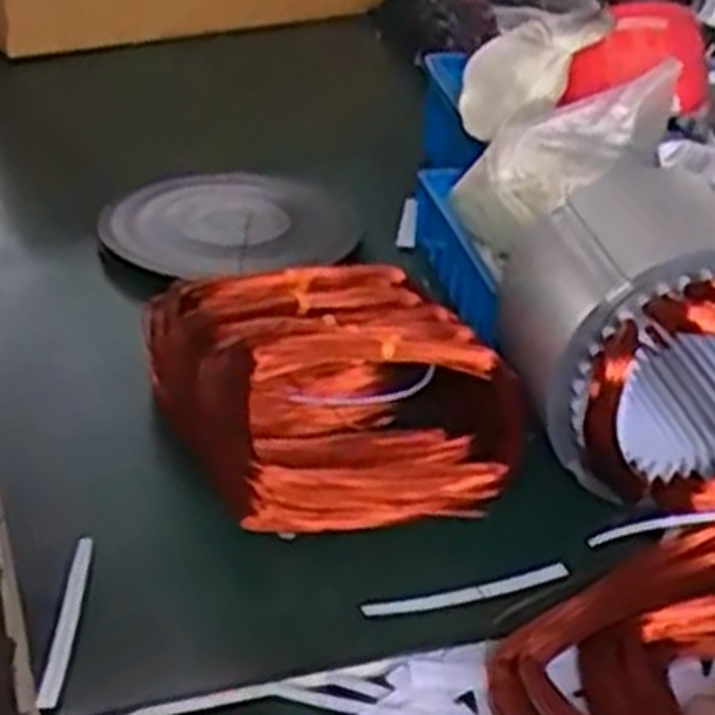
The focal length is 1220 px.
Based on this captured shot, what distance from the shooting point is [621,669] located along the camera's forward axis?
1.861ft

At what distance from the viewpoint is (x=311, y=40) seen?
1361mm

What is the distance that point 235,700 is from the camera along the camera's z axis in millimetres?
539

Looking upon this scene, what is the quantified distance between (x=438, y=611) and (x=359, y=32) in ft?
3.00

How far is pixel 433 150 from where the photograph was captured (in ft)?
3.33

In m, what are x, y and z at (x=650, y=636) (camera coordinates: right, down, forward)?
(0.136, 0.129, 0.563)

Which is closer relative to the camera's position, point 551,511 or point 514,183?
point 551,511

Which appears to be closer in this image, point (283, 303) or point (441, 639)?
point (441, 639)

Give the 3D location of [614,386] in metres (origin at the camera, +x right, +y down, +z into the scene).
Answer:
(0.125, 0.014, 0.596)

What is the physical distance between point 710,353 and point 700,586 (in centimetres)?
12.1

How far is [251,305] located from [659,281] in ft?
0.80

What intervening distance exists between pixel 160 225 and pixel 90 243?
0.200ft

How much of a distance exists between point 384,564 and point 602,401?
5.40 inches

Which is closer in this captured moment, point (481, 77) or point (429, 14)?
point (481, 77)

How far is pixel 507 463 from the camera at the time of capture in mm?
669

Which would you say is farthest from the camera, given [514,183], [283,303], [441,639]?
[514,183]

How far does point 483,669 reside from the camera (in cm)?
56.9

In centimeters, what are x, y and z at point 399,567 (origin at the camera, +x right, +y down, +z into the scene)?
(2.2, 10.7, 61.8)

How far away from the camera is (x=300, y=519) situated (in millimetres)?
641

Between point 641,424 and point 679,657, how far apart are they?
125 mm

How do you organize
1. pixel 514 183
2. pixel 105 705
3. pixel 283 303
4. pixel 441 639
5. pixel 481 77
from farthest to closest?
pixel 481 77 → pixel 514 183 → pixel 283 303 → pixel 441 639 → pixel 105 705

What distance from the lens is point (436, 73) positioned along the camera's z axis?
103.6cm

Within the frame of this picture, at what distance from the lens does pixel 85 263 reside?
2.950 feet
